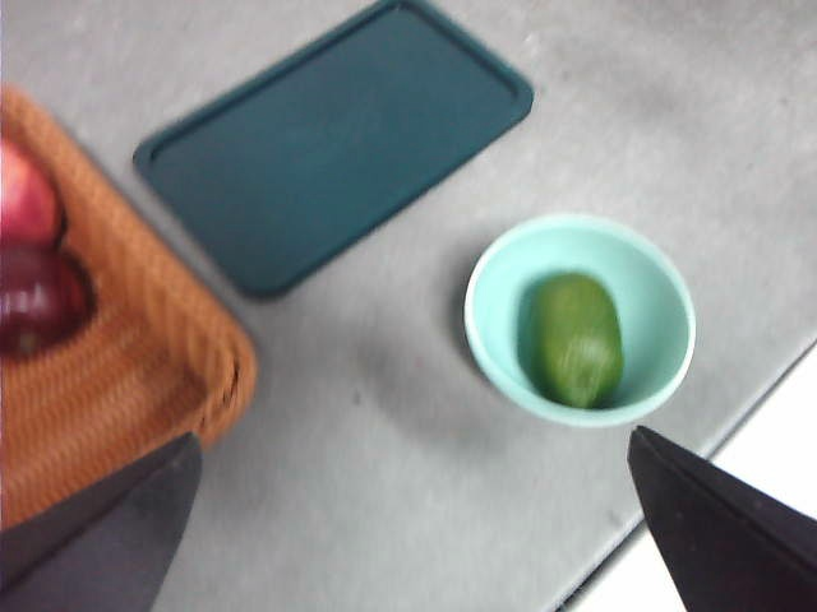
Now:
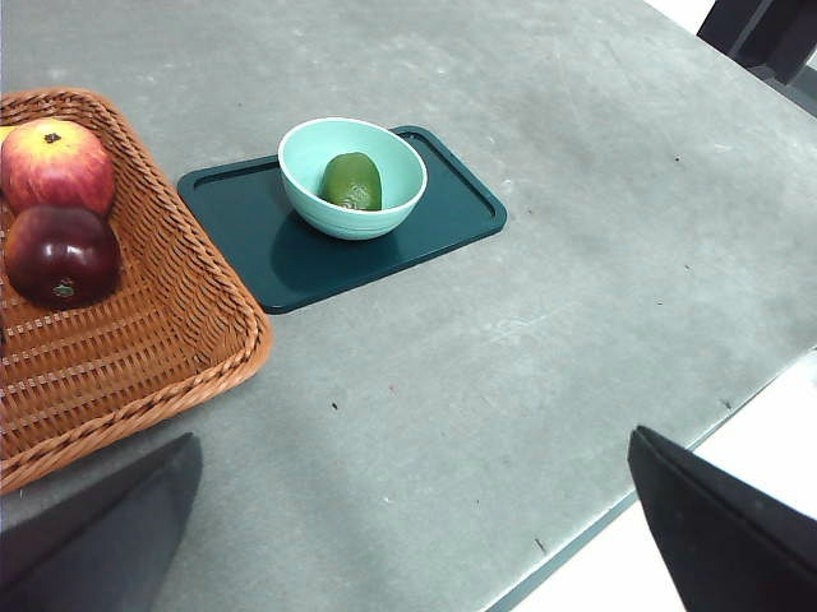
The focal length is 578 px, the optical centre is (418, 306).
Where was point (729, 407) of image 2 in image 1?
out of view
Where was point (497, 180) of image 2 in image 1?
[516, 40]
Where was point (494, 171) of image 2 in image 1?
[511, 28]
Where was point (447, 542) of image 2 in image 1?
[506, 541]
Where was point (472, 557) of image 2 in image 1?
[537, 554]
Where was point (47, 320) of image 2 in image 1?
[31, 372]
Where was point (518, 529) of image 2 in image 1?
[588, 511]
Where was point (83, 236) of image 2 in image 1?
[26, 288]
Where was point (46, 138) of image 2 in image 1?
out of view
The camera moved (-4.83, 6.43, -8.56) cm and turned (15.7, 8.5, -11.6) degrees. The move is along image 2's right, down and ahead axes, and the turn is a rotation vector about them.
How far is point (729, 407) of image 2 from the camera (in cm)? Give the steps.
In image 1: out of view, so can't triangulate
Estimated depth ≈ 47.4 cm
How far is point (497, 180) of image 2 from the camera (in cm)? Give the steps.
In image 1: (516, 40)
Lens distortion: small
With the camera's turn undone = (516, 40) rotated by (-15.7, -8.5, 11.6) degrees = (457, 230)
Disparity in y = 230 - 180 = 50 px
Pixels from centre = 230 - 306 = -76 px
Depth = (focal length · move down - pixels from centre · move ahead) / disparity = (578 · 6.43 - (-76) · (-8.56)) / 50 = (3716.54 - 650.56) / 50 = 3065.98 / 50 = 61.3 cm
